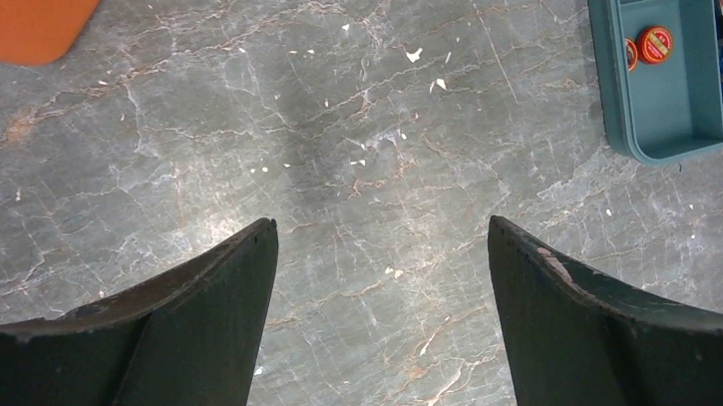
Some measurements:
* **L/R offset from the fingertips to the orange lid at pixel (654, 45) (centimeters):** right 19
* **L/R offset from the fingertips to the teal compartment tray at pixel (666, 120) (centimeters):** right 21
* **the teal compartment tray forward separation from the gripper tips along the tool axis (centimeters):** 15
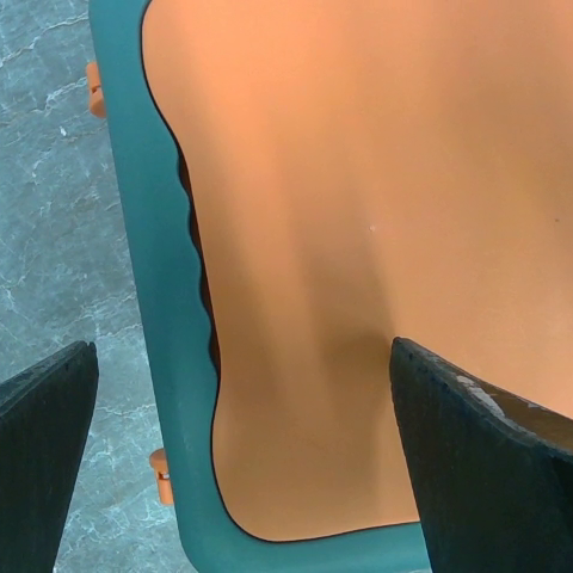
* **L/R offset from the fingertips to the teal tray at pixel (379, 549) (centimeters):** right 4
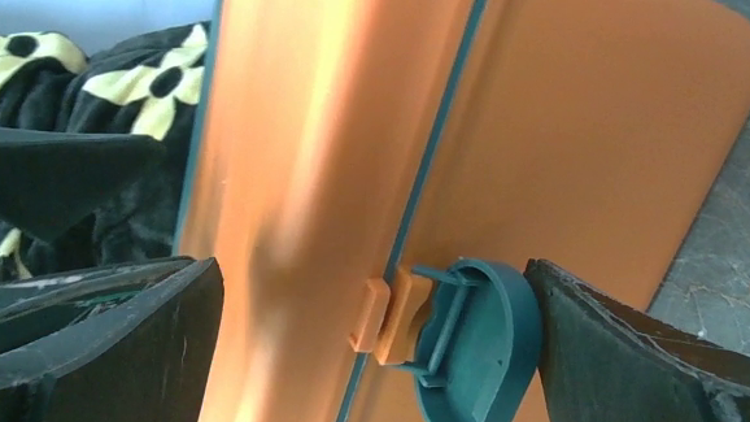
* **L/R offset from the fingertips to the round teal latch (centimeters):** right 3
